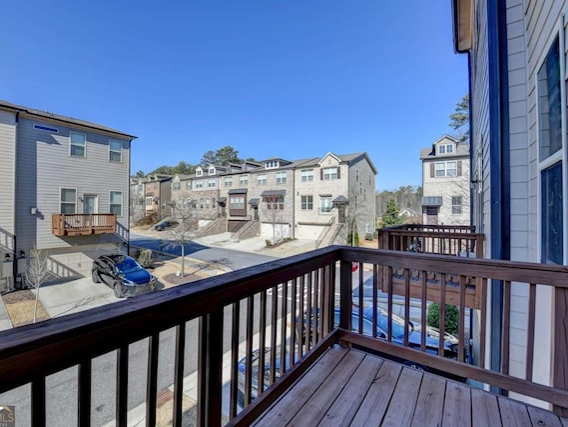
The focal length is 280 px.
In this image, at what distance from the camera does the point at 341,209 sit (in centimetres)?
1845

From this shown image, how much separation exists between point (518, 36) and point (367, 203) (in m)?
18.5

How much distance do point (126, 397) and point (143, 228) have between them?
99.6 ft

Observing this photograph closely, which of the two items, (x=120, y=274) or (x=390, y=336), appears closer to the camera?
(x=390, y=336)

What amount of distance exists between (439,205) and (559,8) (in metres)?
17.7

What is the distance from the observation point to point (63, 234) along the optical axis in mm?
9429

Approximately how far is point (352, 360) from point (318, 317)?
40 cm

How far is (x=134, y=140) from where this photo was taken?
1147 cm

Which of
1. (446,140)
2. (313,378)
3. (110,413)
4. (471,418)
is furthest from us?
(446,140)

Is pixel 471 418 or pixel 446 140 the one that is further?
pixel 446 140

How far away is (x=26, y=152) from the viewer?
8930 millimetres

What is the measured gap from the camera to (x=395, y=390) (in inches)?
73.7

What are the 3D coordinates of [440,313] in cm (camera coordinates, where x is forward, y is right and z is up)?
(211, 116, -74)

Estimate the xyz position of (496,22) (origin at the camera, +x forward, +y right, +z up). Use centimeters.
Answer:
(277, 204, 184)

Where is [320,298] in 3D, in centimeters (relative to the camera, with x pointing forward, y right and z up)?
(229, 30, -70)

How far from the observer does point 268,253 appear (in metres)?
15.7

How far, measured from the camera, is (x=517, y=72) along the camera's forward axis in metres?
2.69

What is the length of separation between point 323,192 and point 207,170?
13252 millimetres

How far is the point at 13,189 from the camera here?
8595 mm

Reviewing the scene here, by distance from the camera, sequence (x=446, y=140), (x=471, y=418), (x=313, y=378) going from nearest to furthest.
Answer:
(x=471, y=418), (x=313, y=378), (x=446, y=140)

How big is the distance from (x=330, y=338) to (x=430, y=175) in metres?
18.4

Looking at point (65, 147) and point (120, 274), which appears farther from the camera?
point (65, 147)

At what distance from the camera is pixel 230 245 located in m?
18.2
